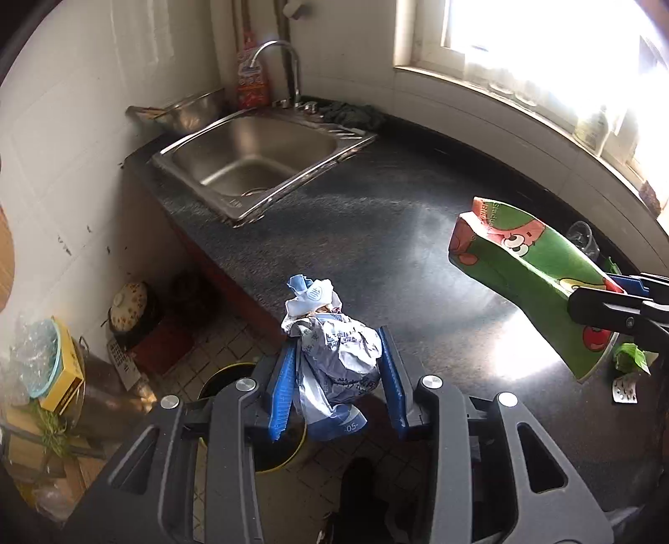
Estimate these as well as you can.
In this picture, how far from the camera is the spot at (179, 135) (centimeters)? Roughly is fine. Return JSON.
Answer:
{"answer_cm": 59}
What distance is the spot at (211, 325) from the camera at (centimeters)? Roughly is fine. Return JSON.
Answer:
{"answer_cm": 109}
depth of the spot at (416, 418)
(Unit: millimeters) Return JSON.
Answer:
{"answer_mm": 65}
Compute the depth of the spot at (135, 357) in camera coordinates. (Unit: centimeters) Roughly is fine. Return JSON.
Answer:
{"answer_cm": 75}
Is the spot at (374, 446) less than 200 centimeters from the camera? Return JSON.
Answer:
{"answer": true}
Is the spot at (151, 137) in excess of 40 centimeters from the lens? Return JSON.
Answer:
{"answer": true}
